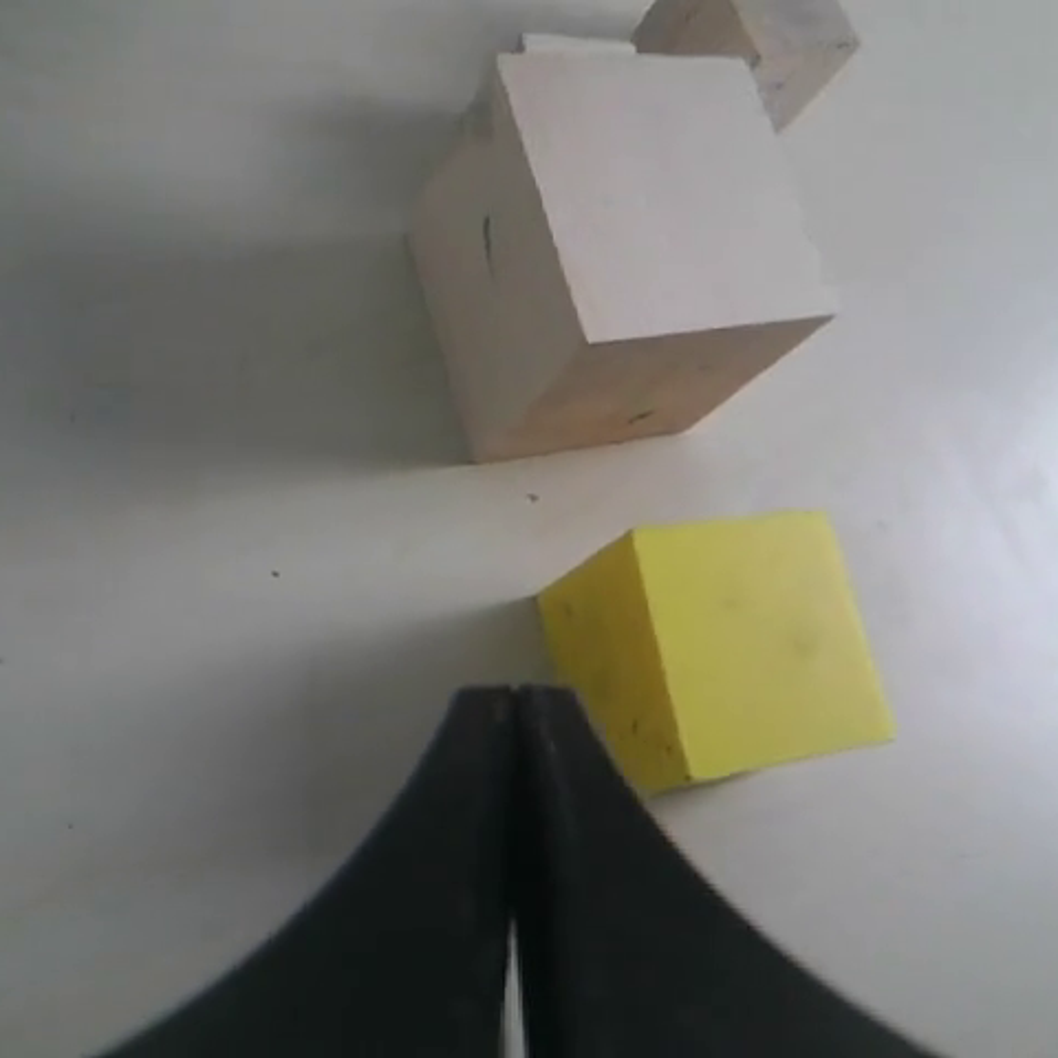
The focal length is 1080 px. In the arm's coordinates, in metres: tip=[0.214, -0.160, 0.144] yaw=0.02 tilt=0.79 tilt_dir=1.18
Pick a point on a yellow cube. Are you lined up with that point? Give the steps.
Yellow cube: pixel (710, 649)
Spot straight below the gripper: (261, 831)
Offset right in the image: about 0.092 m
Offset up in the image: about 0.040 m
Image right, in the arm's axes = (cos(yaw), sin(yaw)) = (cos(0.02), sin(0.02)) = (1.000, 0.020)
Image up, in the arm's axes = (-sin(yaw), cos(yaw)) = (-0.020, 1.000)
Move = offset right * image right + offset up * image up = 0.092 * (1.000, 0.020) + 0.040 * (-0.020, 1.000) = (0.091, 0.042) m
New position = tip + move = (0.214, -0.160) + (0.091, 0.042) = (0.305, -0.118) m
Distance to move = sqrt(0.091^2 + 0.042^2) = 0.100 m
Lined up (within 0.02 m)? 0.100 >= 0.02, so no
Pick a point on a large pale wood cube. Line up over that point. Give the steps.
Large pale wood cube: pixel (618, 263)
Spot straight below the gripper: (261, 831)
Offset right in the image: about 0.062 m
Offset up in the image: about 0.130 m
Image right, in the arm's axes = (cos(yaw), sin(yaw)) = (cos(0.02), sin(0.02)) = (1.000, 0.020)
Image up, in the arm's axes = (-sin(yaw), cos(yaw)) = (-0.020, 1.000)
Move = offset right * image right + offset up * image up = 0.062 * (1.000, 0.020) + 0.130 * (-0.020, 1.000) = (0.059, 0.131) m
New position = tip + move = (0.214, -0.160) + (0.059, 0.131) = (0.273, -0.029) m
Distance to move = sqrt(0.059^2 + 0.131^2) = 0.144 m
Lined up before moving (within 0.02 m)? 0.144 >= 0.02, so no
